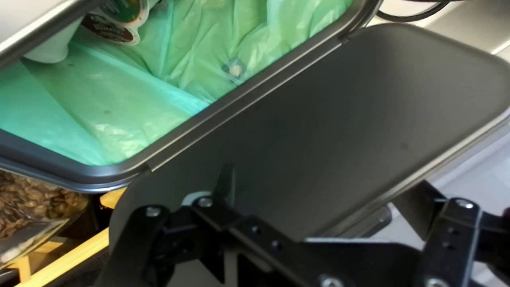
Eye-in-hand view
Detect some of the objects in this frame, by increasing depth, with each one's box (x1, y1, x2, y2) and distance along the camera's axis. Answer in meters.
1. green plastic bag: [0, 0, 351, 165], 0.237 m
2. black cable: [377, 0, 450, 23], 0.444 m

